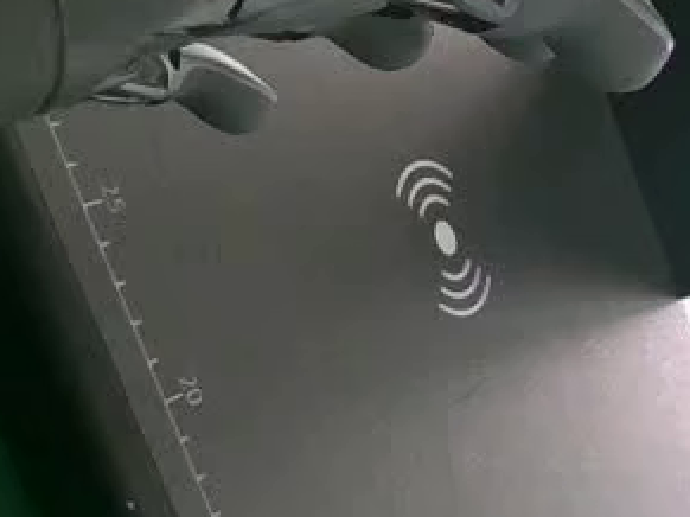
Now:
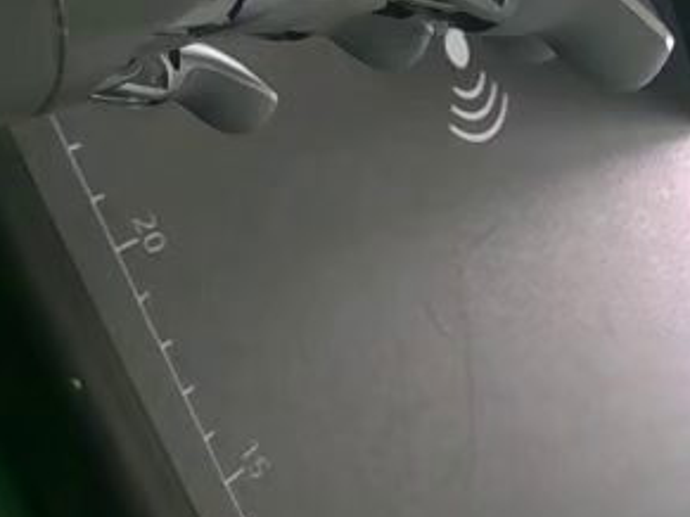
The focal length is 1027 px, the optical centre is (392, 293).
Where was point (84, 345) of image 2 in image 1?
[138, 475]
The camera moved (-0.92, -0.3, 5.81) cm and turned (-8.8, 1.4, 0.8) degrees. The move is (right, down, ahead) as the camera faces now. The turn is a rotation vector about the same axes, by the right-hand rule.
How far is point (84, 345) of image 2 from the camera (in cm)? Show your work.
Same point in image 1: (138, 475)
Lens distortion: small
Corrected for the turn = (138, 475) rotated by (8.8, -1.4, -0.8) degrees = (117, 320)
Disparity in x = 117 - 84 = 33 px
Pixels from centre = 117 - 392 = -275 px
Depth = (focal length × move right - pixels from centre × move ahead) / disparity = (1027 × (-0.92) - (-275) × 5.81) / 33 = (-944.84 - (-1597.75)) / 33 = 652.91 / 33 = 19.8 cm
